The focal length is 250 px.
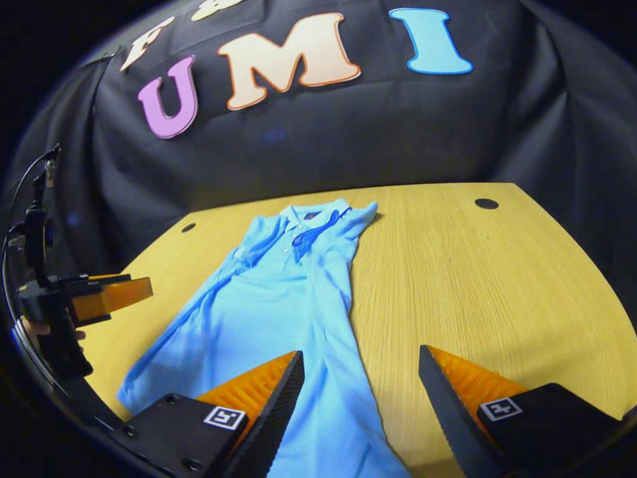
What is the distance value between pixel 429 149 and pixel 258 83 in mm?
496

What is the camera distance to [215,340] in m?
0.277

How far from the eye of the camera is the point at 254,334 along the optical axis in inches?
10.92

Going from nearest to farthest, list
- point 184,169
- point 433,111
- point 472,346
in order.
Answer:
point 472,346 < point 433,111 < point 184,169

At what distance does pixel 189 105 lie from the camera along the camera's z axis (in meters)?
0.528

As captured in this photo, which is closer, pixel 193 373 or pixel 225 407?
pixel 225 407

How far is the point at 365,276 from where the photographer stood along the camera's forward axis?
0.327m

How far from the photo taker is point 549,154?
41.8cm

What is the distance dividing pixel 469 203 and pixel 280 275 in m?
0.423

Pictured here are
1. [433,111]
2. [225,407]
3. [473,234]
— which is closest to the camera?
[225,407]

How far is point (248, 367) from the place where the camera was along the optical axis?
0.235 meters

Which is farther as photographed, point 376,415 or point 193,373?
point 193,373

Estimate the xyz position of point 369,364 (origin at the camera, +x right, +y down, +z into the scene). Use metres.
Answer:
(0.047, 0.144, 0.208)

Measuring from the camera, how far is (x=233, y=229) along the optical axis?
0.579 meters

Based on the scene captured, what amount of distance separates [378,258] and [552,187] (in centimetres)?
67.8

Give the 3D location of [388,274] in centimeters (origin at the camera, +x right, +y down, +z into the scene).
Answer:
(9.7, 5.6, 32.0)

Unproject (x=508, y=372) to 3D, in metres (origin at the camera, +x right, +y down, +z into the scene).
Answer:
(0.179, 0.149, 0.144)

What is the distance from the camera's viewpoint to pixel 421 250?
13.69 inches

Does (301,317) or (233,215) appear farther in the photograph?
(233,215)

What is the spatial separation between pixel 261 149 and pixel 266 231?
11.00 inches

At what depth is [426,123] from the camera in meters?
0.495

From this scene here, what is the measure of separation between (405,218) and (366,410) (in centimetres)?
38.6

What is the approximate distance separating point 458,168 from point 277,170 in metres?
0.502
